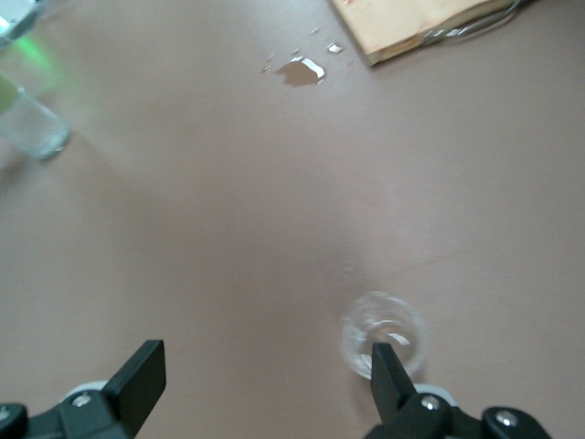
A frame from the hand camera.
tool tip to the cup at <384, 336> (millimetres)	122
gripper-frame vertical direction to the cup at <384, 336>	down
